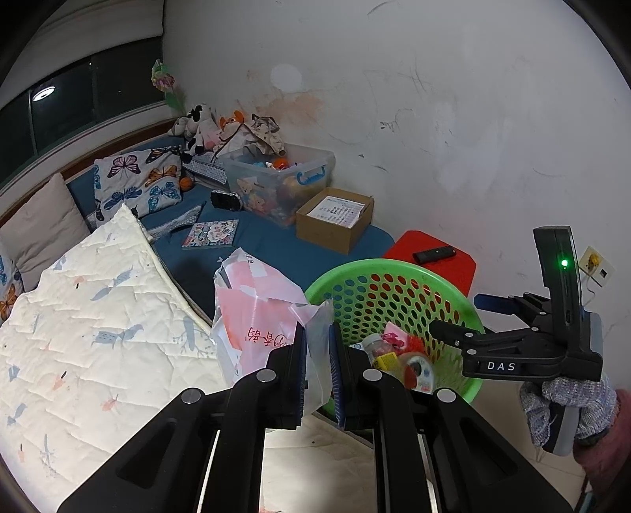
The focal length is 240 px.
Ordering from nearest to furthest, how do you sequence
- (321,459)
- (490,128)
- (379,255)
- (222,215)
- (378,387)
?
(378,387)
(321,459)
(490,128)
(379,255)
(222,215)

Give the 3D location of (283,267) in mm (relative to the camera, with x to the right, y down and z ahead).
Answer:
(-98, -1, 762)

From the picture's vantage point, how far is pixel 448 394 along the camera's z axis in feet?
0.21

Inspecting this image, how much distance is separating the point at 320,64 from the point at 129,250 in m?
0.93

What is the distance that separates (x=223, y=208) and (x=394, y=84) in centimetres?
88.5

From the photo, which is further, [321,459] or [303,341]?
[321,459]

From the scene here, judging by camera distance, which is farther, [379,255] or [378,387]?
[379,255]

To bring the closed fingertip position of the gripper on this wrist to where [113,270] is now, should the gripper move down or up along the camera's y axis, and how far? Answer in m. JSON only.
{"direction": "up", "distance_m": 0.030}

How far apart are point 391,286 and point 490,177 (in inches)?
21.89

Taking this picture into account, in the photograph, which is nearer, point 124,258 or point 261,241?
point 124,258

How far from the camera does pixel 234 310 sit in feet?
0.41

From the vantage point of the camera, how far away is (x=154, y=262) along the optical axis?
31.9 cm

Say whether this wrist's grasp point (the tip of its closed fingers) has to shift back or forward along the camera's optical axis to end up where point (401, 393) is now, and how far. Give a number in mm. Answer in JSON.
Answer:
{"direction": "back", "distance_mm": 65}

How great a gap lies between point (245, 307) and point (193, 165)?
1.48 metres

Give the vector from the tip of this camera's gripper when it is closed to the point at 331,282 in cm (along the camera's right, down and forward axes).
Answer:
(2.5, -1.4, 22.3)

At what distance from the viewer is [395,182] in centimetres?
81.8

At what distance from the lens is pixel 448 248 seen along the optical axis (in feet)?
2.23

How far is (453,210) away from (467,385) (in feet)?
2.18

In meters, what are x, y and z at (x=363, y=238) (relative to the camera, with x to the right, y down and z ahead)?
(0.184, -0.112, 0.888)

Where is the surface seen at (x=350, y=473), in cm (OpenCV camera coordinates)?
(2.9, 16.3, 14.0)

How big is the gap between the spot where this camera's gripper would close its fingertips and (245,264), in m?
0.05

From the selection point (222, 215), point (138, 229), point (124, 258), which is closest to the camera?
point (124, 258)

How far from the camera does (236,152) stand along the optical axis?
3.308ft

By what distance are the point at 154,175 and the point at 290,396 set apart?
4.992ft

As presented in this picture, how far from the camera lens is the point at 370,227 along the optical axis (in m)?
0.94

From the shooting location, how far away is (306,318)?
128 mm

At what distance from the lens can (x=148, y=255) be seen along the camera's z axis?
1.060 feet
